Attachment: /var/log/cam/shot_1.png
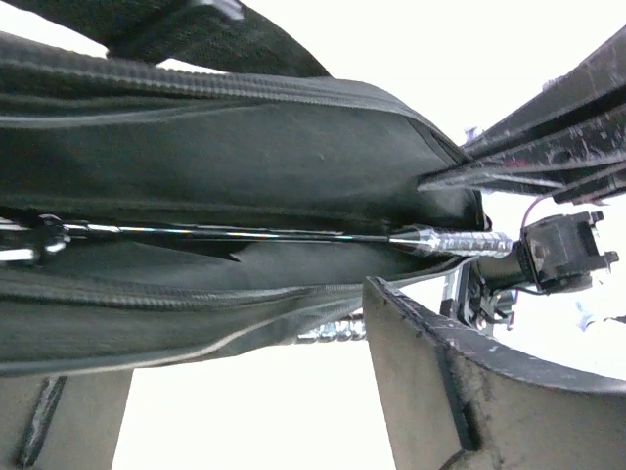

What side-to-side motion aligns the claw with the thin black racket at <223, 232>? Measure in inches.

left 0.6 inches

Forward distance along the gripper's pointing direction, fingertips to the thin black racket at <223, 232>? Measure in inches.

2.1 inches

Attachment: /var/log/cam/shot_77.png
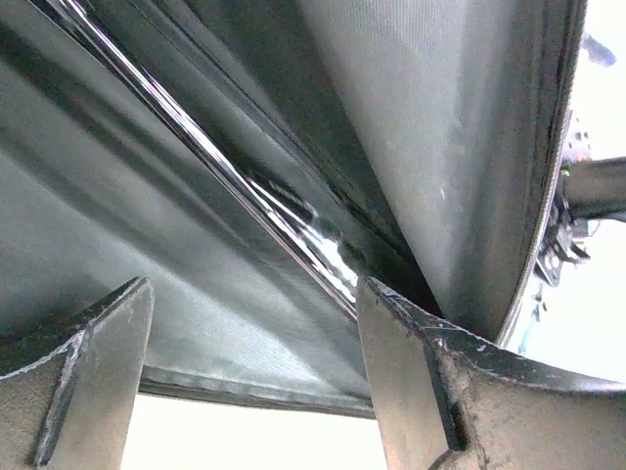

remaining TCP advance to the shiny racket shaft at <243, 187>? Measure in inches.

2.7 inches

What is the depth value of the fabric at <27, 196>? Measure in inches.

6.0 inches

